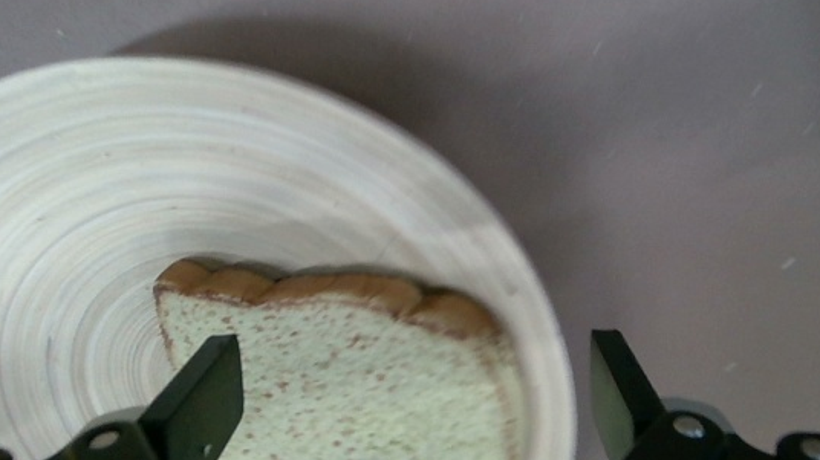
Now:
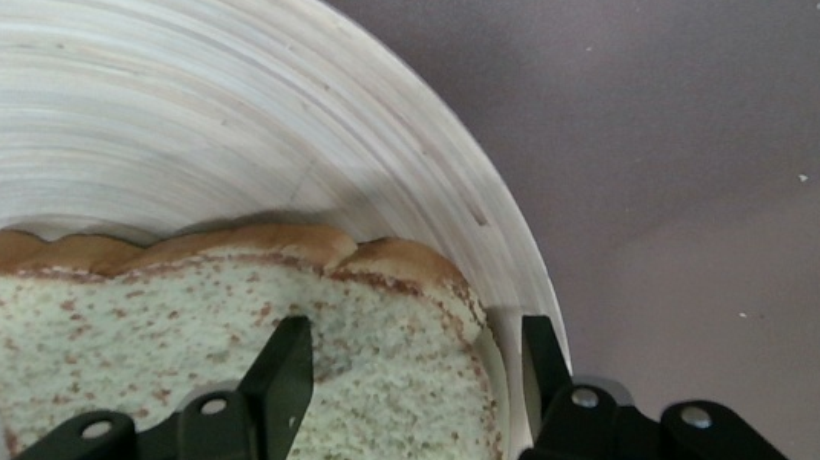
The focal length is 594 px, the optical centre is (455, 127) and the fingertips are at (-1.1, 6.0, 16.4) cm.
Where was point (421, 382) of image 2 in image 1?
[461, 399]
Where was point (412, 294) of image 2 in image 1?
[458, 340]
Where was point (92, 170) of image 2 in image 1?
[244, 226]
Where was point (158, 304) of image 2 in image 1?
[284, 326]
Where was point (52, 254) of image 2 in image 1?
[217, 283]
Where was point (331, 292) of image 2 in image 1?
[402, 332]
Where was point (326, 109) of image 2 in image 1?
[407, 204]
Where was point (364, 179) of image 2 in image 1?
[431, 251]
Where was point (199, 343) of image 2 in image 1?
[310, 354]
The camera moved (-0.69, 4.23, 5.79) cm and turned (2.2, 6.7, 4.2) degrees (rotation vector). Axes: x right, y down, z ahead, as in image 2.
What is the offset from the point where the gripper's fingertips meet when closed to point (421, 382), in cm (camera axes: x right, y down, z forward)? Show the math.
In image 1: (461, 399)
Lens distortion: small
Corrected for the turn = (461, 399) rotated by (-2.2, -6.7, -4.2) degrees = (412, 430)
Disparity in y = 430 - 382 = 48 px
Pixels from centre = 430 - 127 = 303 px
Depth = (focal length · move down - pixels from centre · move ahead) / disparity = (594 · 4.23 - 303 · 5.79) / 48 = (2512.62 - 1754.37) / 48 = 758.25 / 48 = 15.8 cm
Right of the camera = (x - centre x) · depth / focal length = (421 - 455) · 15.8 / 594 = -0.9 cm
Down from the camera = (y - centre y) · depth / focal length = (382 - 127) · 15.8 / 594 = 6.8 cm
Offset = (right, down, depth) - fingertips = (-0.9, 6.8, 15.8) - (-1.1, 6.0, 16.4) = (0.2, 0.8, -0.6) cm
Between the fingers? yes
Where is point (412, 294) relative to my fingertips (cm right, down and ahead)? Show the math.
In image 1: (458, 340)
Lens distortion: small
Corrected for the turn = (458, 340) rotated by (-2.2, -6.7, -4.2) degrees = (405, 369)
Disparity in y = 369 - 294 = 75 px
Pixels from centre = 369 - 127 = 242 px
Depth = (focal length · move down - pixels from centre · move ahead) / disparity = (594 · 4.23 - 242 · 5.79) / 75 = (2512.62 - 1401.18) / 75 = 1111.44 / 75 = 14.8 cm
Right of the camera = (x - centre x) · depth / focal length = (412 - 455) · 14.8 / 594 = -1.1 cm
Down from the camera = (y - centre y) · depth / focal length = (294 - 127) · 14.8 / 594 = 4.2 cm
Offset = (right, down, depth) - fingertips = (-1.1, 4.2, 14.8) - (-1.1, 6.0, 16.4) = (0.0, -1.8, -1.6) cm
Between the fingers? no
